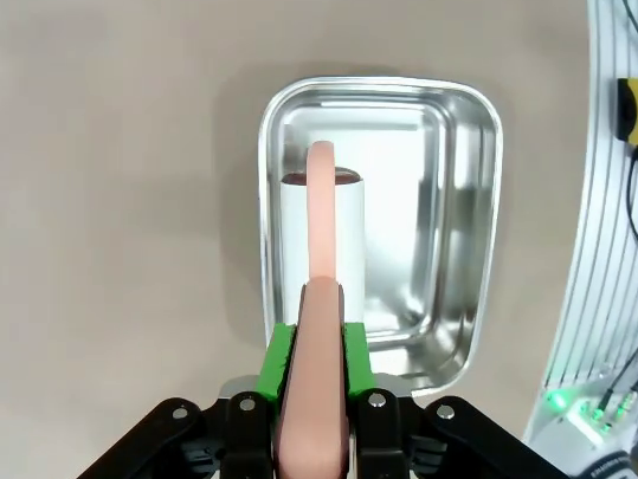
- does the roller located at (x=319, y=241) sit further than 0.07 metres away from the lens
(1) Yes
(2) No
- 1
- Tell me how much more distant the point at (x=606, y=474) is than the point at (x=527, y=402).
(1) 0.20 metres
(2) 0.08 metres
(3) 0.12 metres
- 2
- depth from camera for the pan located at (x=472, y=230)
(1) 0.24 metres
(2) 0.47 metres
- 1
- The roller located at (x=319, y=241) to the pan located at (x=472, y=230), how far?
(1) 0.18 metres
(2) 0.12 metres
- 2
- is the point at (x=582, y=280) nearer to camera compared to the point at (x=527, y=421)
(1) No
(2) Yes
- 1
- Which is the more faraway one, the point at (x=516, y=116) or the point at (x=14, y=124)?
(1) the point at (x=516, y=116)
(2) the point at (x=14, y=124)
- 1
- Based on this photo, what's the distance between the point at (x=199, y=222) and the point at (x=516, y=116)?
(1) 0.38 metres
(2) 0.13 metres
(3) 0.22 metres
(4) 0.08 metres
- 3
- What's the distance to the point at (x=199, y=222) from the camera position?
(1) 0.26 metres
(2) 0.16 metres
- 1
